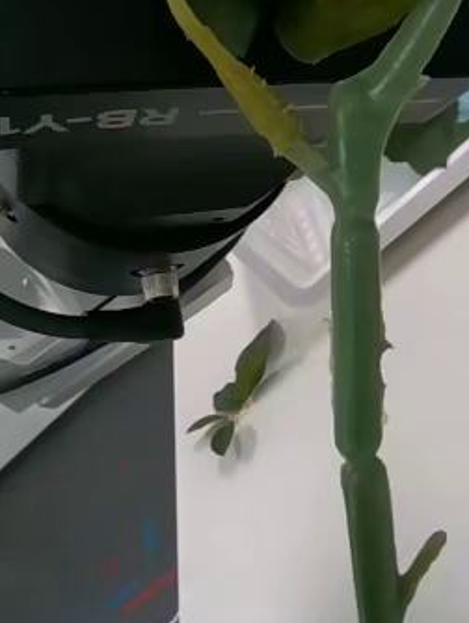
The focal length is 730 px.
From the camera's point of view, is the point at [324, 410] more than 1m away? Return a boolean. false
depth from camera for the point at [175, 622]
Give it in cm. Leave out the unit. 183.7
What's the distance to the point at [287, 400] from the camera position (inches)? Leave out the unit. 24.9
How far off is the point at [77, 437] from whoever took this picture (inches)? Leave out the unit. 117.8
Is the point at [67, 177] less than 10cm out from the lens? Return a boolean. false
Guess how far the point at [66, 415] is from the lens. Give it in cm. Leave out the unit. 323.1
